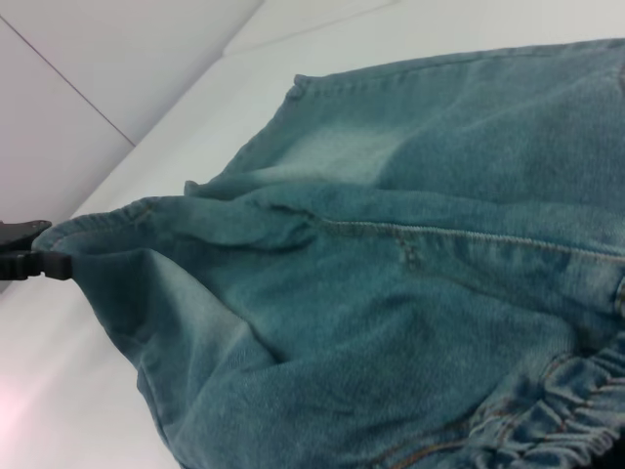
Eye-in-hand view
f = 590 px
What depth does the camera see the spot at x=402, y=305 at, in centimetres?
29.2 centimetres

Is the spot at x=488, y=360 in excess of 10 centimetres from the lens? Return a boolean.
true

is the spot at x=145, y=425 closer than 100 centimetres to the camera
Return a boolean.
true

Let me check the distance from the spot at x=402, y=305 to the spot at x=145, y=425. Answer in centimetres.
19.9 centimetres

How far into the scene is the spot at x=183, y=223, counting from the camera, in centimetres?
49.9 centimetres

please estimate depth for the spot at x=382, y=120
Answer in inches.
17.4 inches

